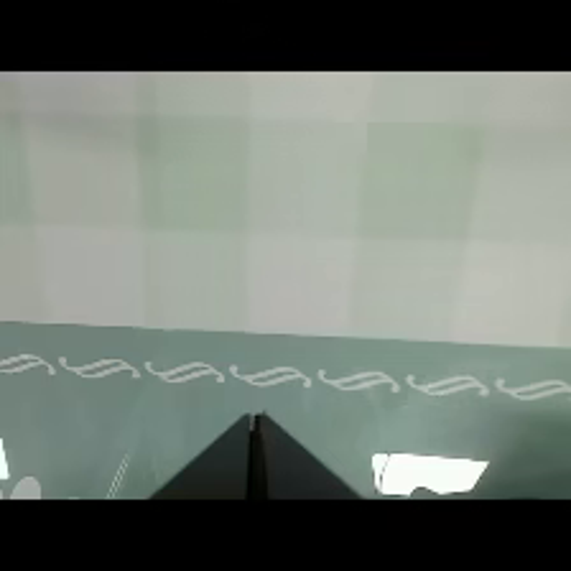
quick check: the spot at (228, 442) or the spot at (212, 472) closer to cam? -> spot at (212, 472)
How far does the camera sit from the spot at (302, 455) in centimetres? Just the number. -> 15.8
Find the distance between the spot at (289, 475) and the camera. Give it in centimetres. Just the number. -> 14.4
